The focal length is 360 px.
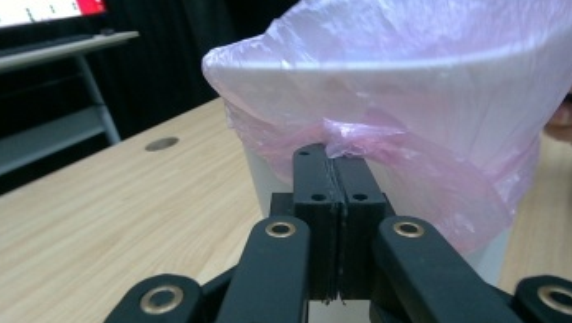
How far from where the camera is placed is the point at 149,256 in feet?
0.978

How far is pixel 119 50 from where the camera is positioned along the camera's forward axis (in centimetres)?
232.7

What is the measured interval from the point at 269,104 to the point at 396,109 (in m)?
0.046

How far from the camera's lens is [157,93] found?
258.6cm

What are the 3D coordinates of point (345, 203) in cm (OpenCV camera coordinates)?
(1.4, 1.0, 8.3)

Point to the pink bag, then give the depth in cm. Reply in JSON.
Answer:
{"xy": [407, 127], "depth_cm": 10.9}

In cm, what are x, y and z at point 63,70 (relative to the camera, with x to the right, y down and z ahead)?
(-118.7, -48.8, 194.6)

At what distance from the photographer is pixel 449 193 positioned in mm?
111

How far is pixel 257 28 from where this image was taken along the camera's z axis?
1.511 m

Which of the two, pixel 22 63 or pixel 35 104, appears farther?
pixel 35 104

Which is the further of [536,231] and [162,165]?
[162,165]

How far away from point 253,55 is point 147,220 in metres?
0.267

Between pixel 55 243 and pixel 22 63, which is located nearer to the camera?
pixel 55 243

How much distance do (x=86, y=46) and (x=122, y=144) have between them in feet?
4.213

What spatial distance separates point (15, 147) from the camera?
5.840 feet

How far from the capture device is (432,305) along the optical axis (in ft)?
0.173

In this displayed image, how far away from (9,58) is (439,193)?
178.1 centimetres

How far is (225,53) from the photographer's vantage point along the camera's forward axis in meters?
0.139
